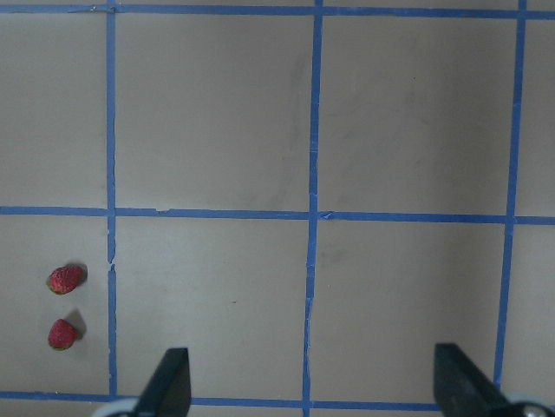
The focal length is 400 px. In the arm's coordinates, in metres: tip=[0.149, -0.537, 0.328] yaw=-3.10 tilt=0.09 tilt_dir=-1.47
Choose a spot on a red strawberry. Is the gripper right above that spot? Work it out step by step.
Red strawberry: at (62, 334)
Spot straight below the gripper: (293, 252)
Offset right in the image ≈ -0.272 m
Offset up in the image ≈ -0.090 m
Image right, in the arm's axes = (cos(yaw), sin(yaw)) = (cos(-3.10), sin(-3.10)) = (-0.999, -0.042)
Image up, in the arm's axes = (-sin(yaw), cos(yaw)) = (0.042, -0.999)
Move = offset right × image right + offset up × image up = -0.272 × (-0.999, -0.042) + (-0.090) × (0.042, -0.999) = (0.268, 0.101) m
Goal = tip + move = (0.149, -0.537) + (0.268, 0.101) = (0.417, -0.436) m
Distance to move = √(0.268² + 0.101²) = 0.286 m
Lined up (within 0.02 m)? 0.286 ≥ 0.02, so no
